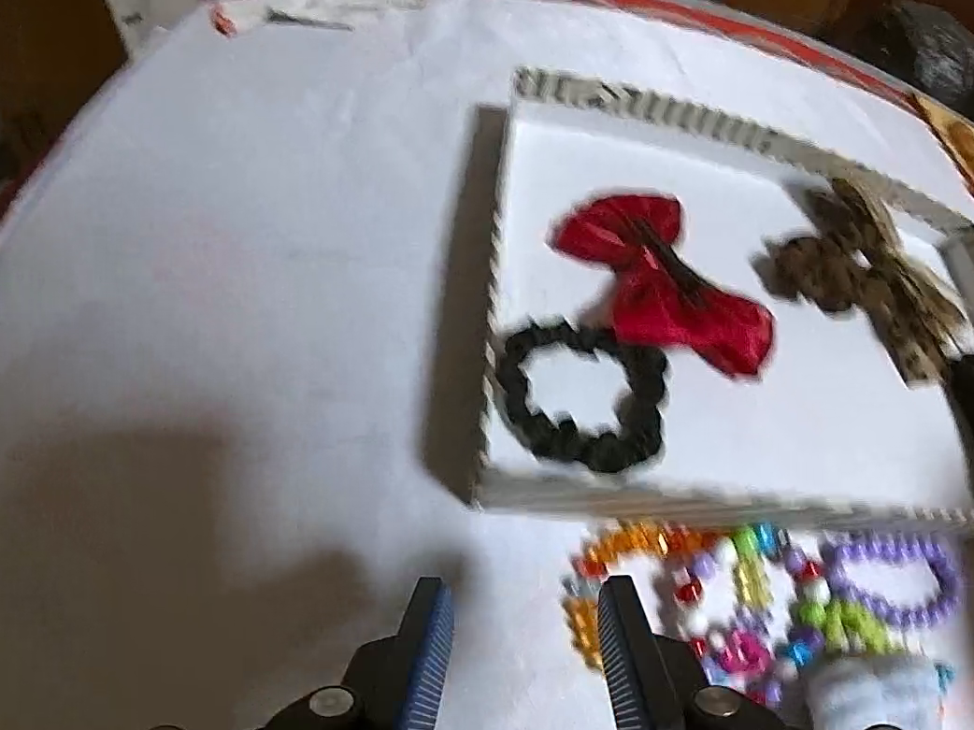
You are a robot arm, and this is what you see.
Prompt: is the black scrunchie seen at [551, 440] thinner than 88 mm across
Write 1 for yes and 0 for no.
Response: 1

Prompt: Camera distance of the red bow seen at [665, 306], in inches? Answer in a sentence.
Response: The camera sees the red bow seen at [665, 306] at a depth of 8.3 in.

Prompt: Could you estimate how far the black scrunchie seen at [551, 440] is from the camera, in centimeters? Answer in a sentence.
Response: The black scrunchie seen at [551, 440] is at a depth of 19.3 cm.

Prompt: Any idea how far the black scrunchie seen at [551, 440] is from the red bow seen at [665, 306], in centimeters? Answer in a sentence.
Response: As the crow flies, the black scrunchie seen at [551, 440] to the red bow seen at [665, 306] is 7.1 cm.

